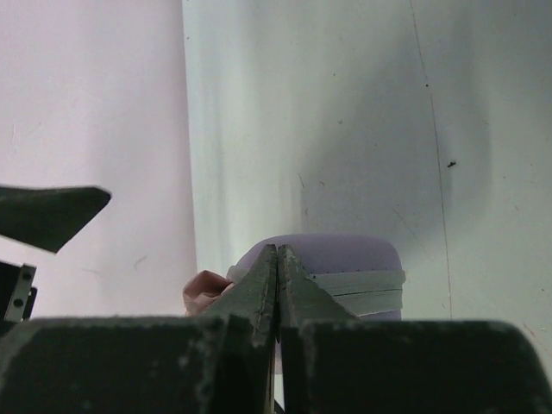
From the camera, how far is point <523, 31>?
14.5 centimetres
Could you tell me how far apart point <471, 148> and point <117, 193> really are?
75.5 centimetres
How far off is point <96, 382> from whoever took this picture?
3.1 centimetres
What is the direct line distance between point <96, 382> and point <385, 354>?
2.5 centimetres
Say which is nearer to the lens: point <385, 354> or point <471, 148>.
point <385, 354>
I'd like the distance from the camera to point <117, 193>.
79.2 centimetres
